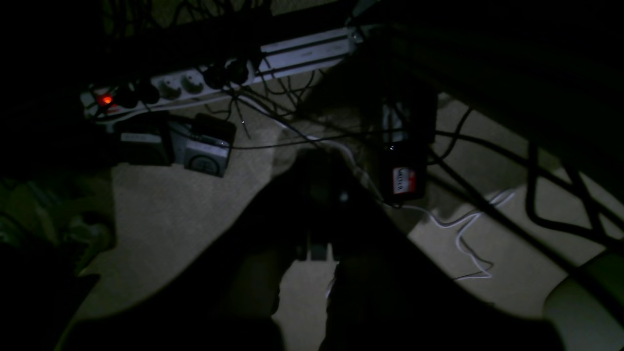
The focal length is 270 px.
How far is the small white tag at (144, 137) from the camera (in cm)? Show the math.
Physical span ≈ 8.7 cm
Opposite edges: (120, 136), (161, 139)
Apparent span = √((161 − 120)² + (139 − 136)²) = 41 px
Depth = focal length × physical span / apparent span = 270 × 8.7 / 41 = 57.3 cm
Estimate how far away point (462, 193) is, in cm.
79.4
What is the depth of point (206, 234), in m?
0.812
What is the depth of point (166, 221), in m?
0.780
